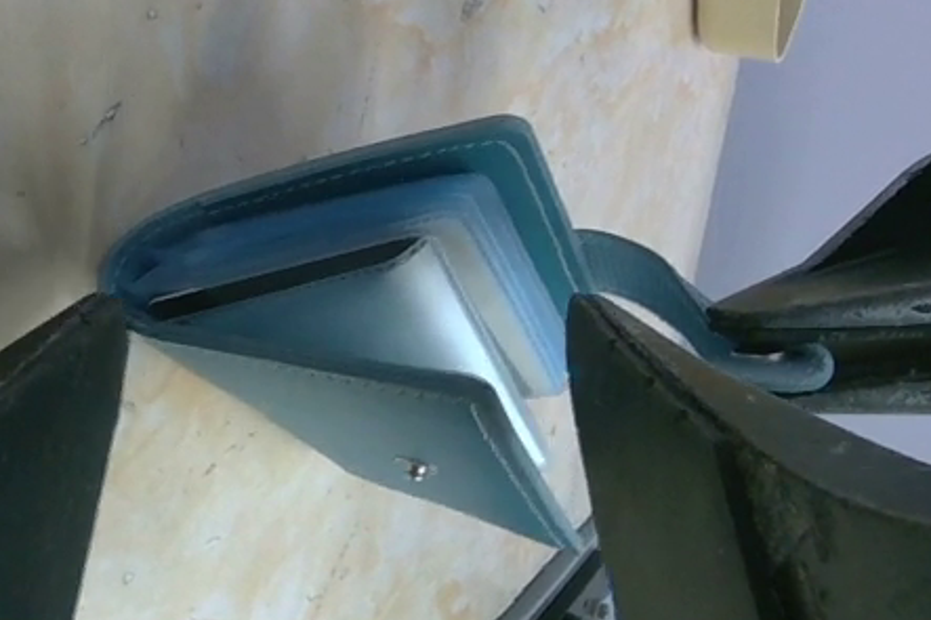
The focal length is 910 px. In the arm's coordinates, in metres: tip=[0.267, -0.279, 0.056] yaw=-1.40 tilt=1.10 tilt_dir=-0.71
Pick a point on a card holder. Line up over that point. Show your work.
Card holder: at (362, 322)
Going straight down, the gripper lands at: (342, 315)
Gap right in the picture ≈ -0.001 m
Gap up in the picture ≈ 0.000 m
Picture right, in the arm's axes = (cos(yaw), sin(yaw)) = (cos(-1.40), sin(-1.40)) = (0.170, -0.985)
Picture up, in the arm's axes = (-sin(yaw), cos(yaw)) = (0.985, 0.170)
Move = gap right * picture right + gap up * picture up = -0.001 * (0.170, -0.985) + 0.000 * (0.985, 0.170) = (0.000, 0.001) m
Target = tip + move = (0.267, -0.279) + (0.000, 0.001) = (0.267, -0.278) m
Length of the move = sqrt(0.000^2 + 0.001^2) = 0.001 m
Lined up already (within 0.02 m)? 0.001 < 0.02, so yes
